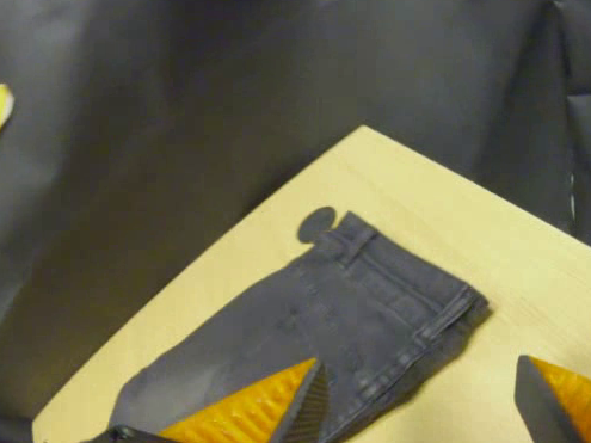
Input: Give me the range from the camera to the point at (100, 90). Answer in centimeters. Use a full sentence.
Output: In this image, the depth of the point at (100, 90) is roughly 43.9cm.
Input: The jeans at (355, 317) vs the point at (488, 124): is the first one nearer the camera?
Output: yes
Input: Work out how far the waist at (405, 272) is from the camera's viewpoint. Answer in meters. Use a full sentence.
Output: The estimated depth of the waist at (405, 272) from the camera is 0.263m.
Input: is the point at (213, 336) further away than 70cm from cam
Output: no
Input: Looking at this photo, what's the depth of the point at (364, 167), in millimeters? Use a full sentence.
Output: Along the camera's viewing axis, the point at (364, 167) is 432mm out.
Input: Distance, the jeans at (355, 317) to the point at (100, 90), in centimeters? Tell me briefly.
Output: Straight-line distance, the jeans at (355, 317) to the point at (100, 90): 44.6cm.
